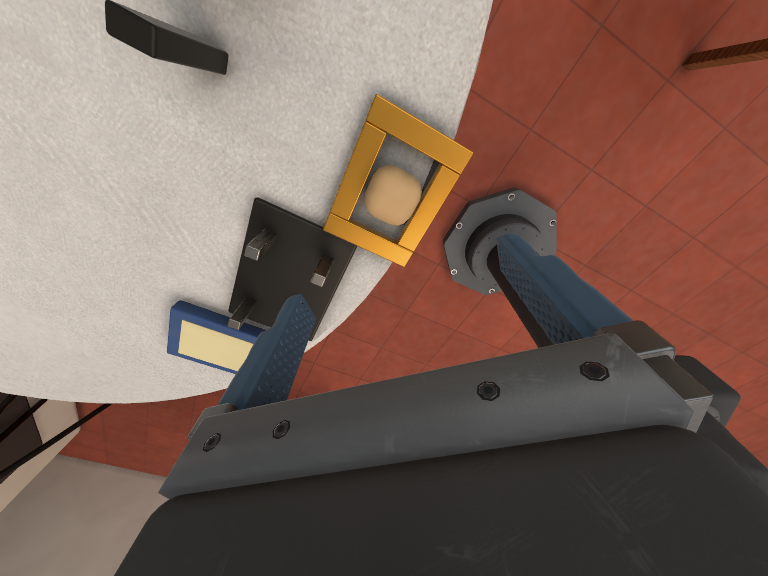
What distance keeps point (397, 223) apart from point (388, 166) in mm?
62

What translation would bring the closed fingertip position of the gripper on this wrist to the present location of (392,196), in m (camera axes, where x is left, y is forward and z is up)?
(-0.002, 0.141, 0.095)

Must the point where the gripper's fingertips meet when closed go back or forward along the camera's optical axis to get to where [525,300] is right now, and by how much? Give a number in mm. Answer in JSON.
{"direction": "back", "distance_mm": 37}

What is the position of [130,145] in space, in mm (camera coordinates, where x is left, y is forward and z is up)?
(292, 314, 164)

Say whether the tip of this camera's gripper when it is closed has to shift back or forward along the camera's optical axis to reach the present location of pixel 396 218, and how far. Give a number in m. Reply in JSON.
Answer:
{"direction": "forward", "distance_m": 0.156}

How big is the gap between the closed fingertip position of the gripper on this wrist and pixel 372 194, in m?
0.177

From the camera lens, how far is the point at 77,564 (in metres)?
1.925

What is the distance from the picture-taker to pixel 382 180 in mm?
290

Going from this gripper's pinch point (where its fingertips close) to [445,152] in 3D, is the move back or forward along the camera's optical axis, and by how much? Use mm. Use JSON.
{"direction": "forward", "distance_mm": 144}

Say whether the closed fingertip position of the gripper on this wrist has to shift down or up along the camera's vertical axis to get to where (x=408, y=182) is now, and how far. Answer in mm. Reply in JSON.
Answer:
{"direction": "up", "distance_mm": 110}

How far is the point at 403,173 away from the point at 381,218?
2.12 inches

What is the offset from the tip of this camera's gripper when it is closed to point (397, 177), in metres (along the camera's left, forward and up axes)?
(-0.007, 0.136, 0.114)

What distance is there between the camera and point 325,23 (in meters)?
0.255

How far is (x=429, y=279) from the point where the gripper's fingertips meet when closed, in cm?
116.5

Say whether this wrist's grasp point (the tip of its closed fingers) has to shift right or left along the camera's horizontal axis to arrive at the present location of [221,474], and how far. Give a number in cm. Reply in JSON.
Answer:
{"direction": "left", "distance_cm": 4.5}

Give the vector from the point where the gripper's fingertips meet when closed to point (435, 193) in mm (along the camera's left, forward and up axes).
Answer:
(-53, 167, 108)

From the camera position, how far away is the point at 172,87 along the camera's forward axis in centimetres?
28.4

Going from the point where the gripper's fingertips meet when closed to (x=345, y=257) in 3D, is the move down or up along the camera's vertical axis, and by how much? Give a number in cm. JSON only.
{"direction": "up", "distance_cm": 3.8}

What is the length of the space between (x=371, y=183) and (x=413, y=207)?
0.176ft

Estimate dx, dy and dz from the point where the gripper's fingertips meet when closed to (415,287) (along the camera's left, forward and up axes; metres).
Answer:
(-0.146, 1.172, -0.001)
